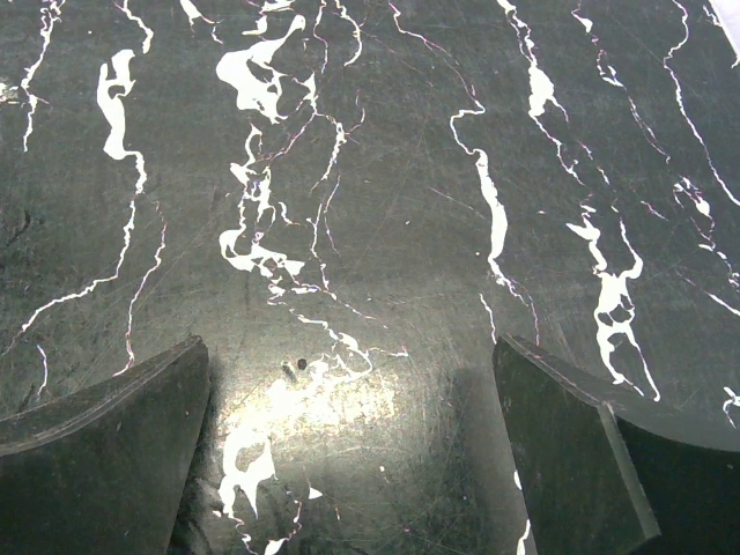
Q1. Checking: how far is pixel column 616, row 465 from my camera right now?
A: 19.9 in
B: 5.8 in
C: 3.2 in
D: 10.8 in
A1. C

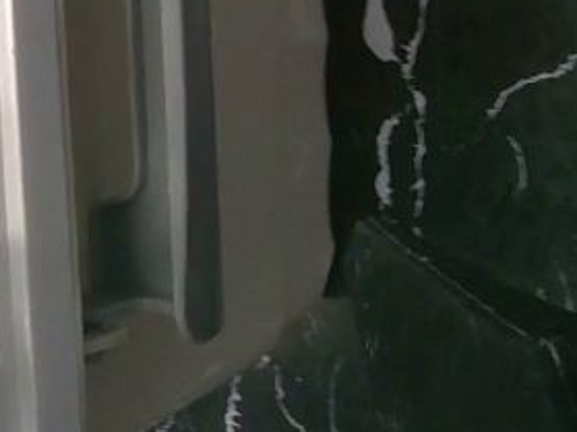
Q2. Checking: how far is pixel column 342, row 313 from my camera right now?
A: 11.4 in
B: 52.3 in
C: 5.3 in
D: 24.4 in
A2. A

